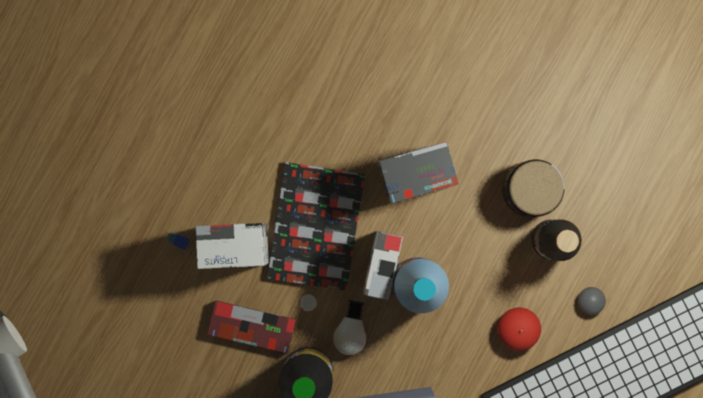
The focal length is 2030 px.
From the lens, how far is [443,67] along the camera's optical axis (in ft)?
9.95

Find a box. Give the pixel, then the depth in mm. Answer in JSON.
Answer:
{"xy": [418, 172], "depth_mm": 2861}

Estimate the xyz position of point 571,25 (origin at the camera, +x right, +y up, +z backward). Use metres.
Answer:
(0.329, 0.260, -3.034)

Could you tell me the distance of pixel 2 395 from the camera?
2564 mm

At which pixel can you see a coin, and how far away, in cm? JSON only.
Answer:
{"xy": [307, 303], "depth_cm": 302.8}

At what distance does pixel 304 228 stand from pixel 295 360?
0.26 metres

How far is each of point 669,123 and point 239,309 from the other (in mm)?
699

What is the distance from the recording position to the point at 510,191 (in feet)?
9.56

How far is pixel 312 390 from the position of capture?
8.951ft

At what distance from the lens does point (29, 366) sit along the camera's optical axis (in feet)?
9.94

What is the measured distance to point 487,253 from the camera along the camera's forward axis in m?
3.03

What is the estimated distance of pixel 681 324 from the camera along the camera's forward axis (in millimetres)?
3016

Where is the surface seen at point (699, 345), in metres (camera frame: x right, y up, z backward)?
(0.516, -0.217, -3.013)

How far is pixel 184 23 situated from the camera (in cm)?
303.4

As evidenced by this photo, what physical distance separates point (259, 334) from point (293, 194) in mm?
214

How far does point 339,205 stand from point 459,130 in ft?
0.70
